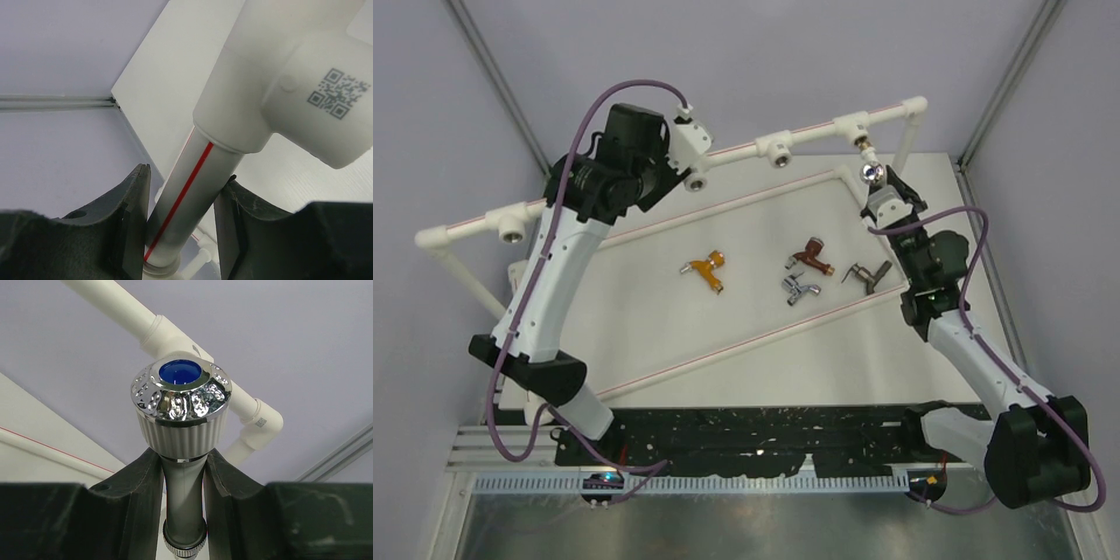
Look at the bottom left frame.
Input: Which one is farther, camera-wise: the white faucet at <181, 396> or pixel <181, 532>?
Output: Pixel <181, 532> is deeper.
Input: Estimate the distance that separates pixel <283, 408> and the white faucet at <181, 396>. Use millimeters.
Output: It's about 504 millimeters.
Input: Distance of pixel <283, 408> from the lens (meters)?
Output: About 0.528 meters from the camera.
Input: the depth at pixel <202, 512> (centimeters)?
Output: Its depth is about 12.6 centimeters.
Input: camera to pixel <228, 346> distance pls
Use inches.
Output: Pixel <228, 346> sits about 19.4 inches away.
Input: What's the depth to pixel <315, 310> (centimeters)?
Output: About 45.2 centimeters from the camera.
